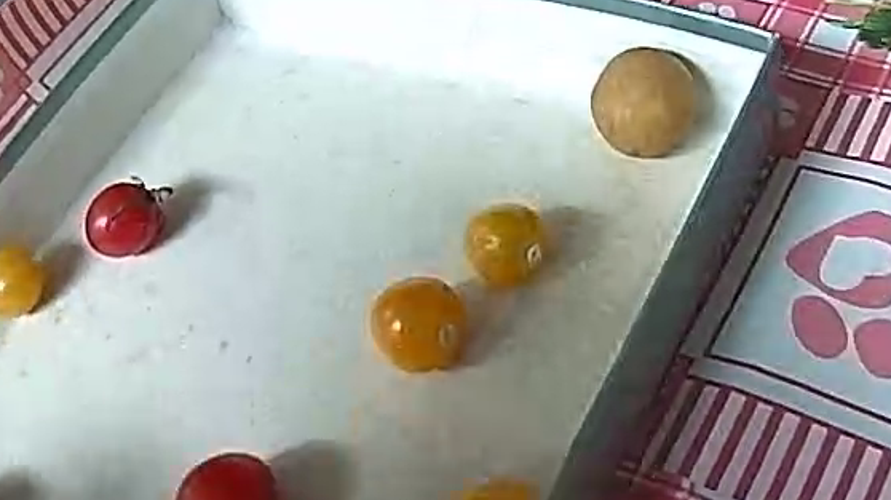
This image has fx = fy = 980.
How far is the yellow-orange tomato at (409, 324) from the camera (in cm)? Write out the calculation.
True size ≈ 2.3 cm
Edges: (369, 324), (467, 324)
Apparent size = 467 − 369 = 98 px
Distance from the camera = focal length × true size ÷ apparent size = 980 × 2.3 ÷ 98 = 23.0 cm
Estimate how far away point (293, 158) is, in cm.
27.9
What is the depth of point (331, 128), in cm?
28.2
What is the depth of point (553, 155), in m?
0.262
